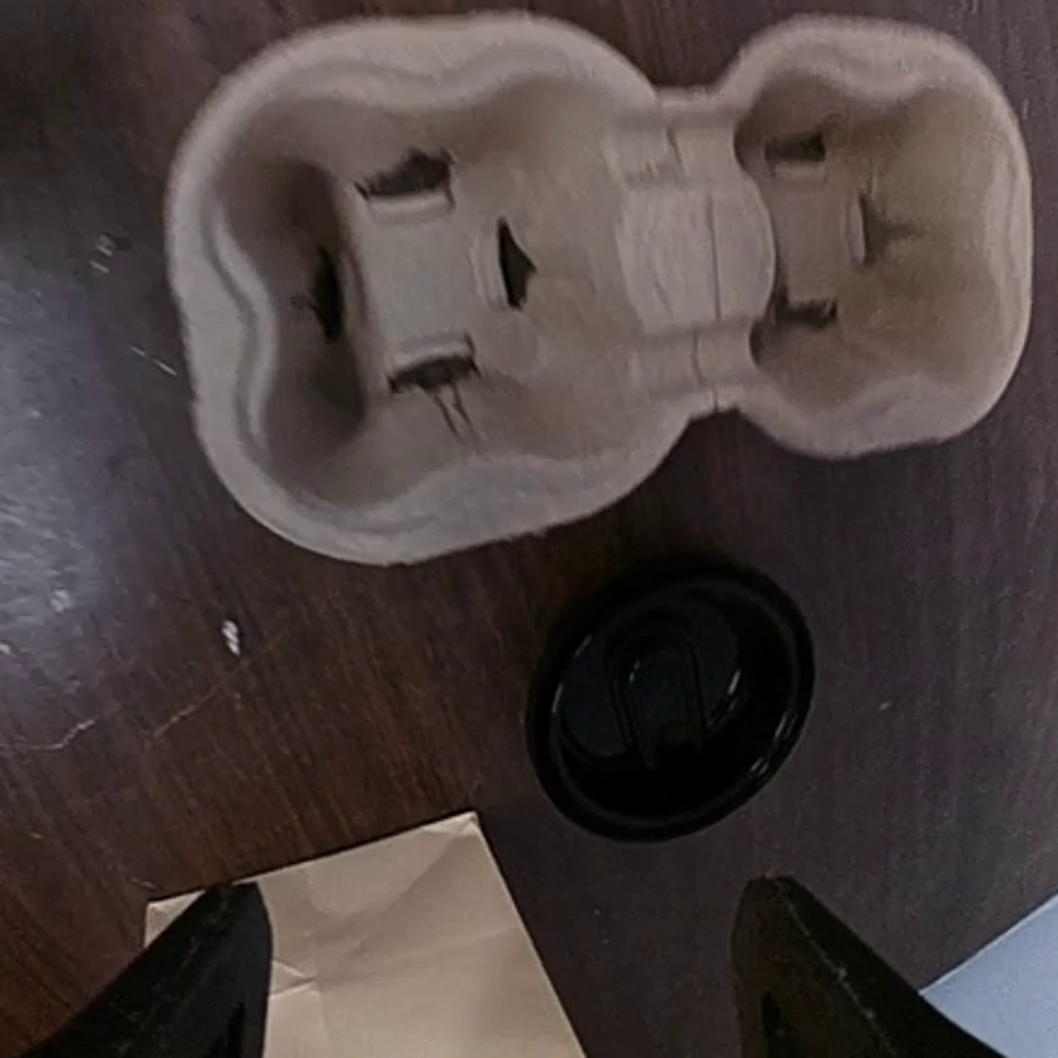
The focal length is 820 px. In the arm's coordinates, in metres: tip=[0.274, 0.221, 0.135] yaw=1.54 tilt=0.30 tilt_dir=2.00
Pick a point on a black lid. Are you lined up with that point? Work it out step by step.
Black lid: at (677, 679)
Spot straight below the gripper: (365, 576)
Gap right in the picture ≈ 0.089 m
Gap up in the picture ≈ -0.044 m
Picture right, in the arm's axes = (cos(yaw), sin(yaw)) = (cos(1.54), sin(1.54)) = (0.031, 1.000)
Picture up, in the arm's axes = (-sin(yaw), cos(yaw)) = (-1.000, 0.031)
Move = gap right × picture right + gap up × picture up = 0.089 × (0.031, 1.000) + (-0.044) × (-1.000, 0.031) = (0.047, 0.088) m
Goal = tip + move = (0.274, 0.221) + (0.047, 0.088) = (0.321, 0.309) m
Length of the move = √(0.047² + 0.088²) = 0.100 m
Lined up (within 0.02 m)? 0.100 ≥ 0.02, so no
